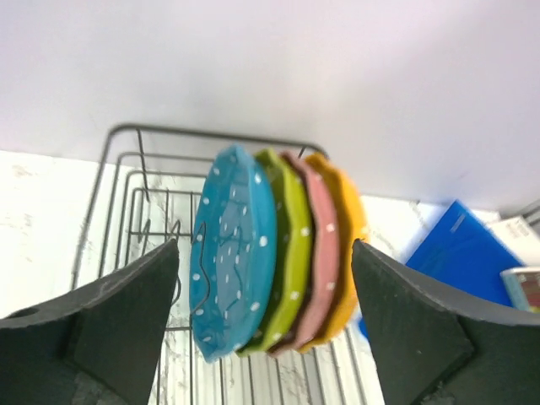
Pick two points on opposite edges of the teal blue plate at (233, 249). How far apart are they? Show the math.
Physical size: about 17.3 cm
Edge pixels: (225, 354), (241, 148)
Apparent size = sqrt((241 - 225)^2 + (354 - 148)^2) = 207 px
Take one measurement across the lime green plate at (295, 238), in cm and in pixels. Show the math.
Physical size: about 14.8 cm
Edge pixels: (270, 347), (287, 165)
Apparent size = sqrt((287 - 270)^2 + (347 - 165)^2) = 183 px
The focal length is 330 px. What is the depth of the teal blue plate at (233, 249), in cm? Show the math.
Depth = focal length * physical size / apparent size = 330 * 17.3 / 207 = 27.6 cm
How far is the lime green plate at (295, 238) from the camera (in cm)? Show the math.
Depth = focal length * physical size / apparent size = 330 * 14.8 / 183 = 26.7 cm
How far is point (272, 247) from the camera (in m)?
0.241
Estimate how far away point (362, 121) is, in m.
0.409
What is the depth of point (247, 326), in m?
0.247
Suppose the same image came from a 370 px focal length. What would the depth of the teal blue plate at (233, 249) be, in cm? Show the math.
Depth = focal length * physical size / apparent size = 370 * 17.3 / 207 = 30.9 cm
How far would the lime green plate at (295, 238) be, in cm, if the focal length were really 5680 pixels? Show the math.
Depth = focal length * physical size / apparent size = 5680 * 14.8 / 183 = 459.4 cm
